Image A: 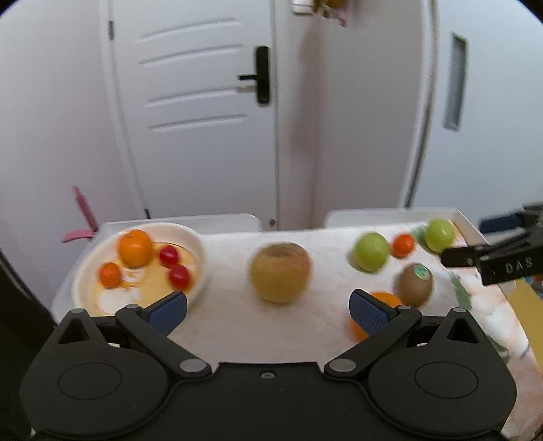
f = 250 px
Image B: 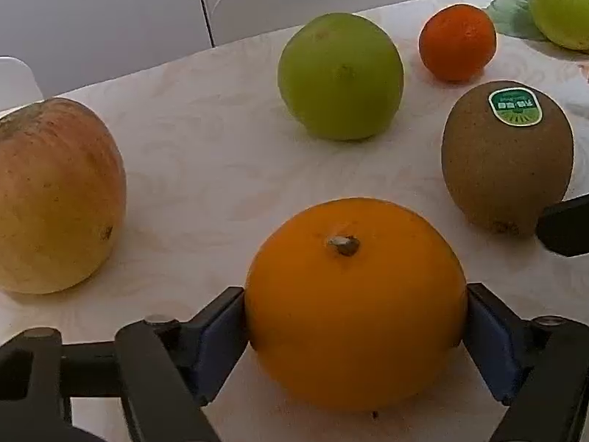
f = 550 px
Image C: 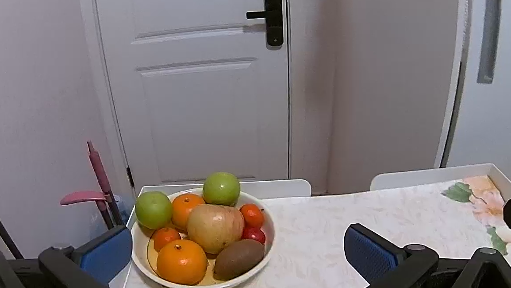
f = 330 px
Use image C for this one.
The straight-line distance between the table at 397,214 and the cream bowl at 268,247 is twenty-three centimetres.
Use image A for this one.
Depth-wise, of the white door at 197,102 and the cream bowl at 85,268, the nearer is the cream bowl.
